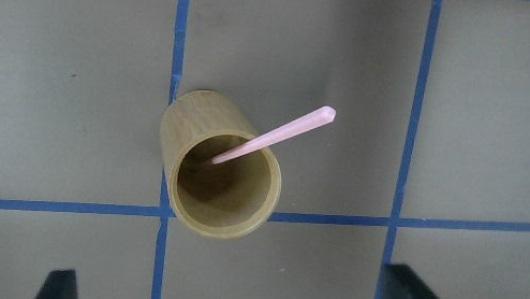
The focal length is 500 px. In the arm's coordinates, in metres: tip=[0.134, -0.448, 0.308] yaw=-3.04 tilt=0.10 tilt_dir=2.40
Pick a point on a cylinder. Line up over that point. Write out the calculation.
Cylinder: at (221, 181)
Spot straight below the gripper: (188, 132)
Offset right in the picture ≈ 0.033 m
Offset up in the picture ≈ -0.062 m
Picture right, in the arm's axes = (cos(yaw), sin(yaw)) = (cos(-3.04), sin(-3.04)) = (-0.995, -0.101)
Picture up, in the arm's axes = (-sin(yaw), cos(yaw)) = (0.101, -0.995)
Move = offset right × picture right + offset up × picture up = 0.033 × (-0.995, -0.101) + (-0.062) × (0.101, -0.995) = (-0.039, 0.058) m
Goal = tip + move = (0.134, -0.448) + (-0.039, 0.058) = (0.095, -0.390) m
Distance to move = √((-0.039)² + 0.058²) = 0.070 m
Lined up before moving (within 0.02 m)? 0.070 ≥ 0.02, so no
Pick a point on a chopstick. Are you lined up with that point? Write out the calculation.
Chopstick: at (273, 136)
Spot straight below the gripper: (188, 132)
Offset right in the picture ≈ 0.050 m
Offset up in the picture ≈ 0.008 m
Picture right, in the arm's axes = (cos(yaw), sin(yaw)) = (cos(-3.04), sin(-3.04)) = (-0.995, -0.101)
Picture up, in the arm's axes = (-sin(yaw), cos(yaw)) = (0.101, -0.995)
Move = offset right × picture right + offset up × picture up = 0.050 × (-0.995, -0.101) + 0.008 × (0.101, -0.995) = (-0.049, -0.013) m
Goal = tip + move = (0.134, -0.448) + (-0.049, -0.013) = (0.085, -0.461) m
Distance to move = √((-0.049)² + (-0.013)²) = 0.051 m
Lined up (within 0.02 m)? 0.051 ≥ 0.02, so no
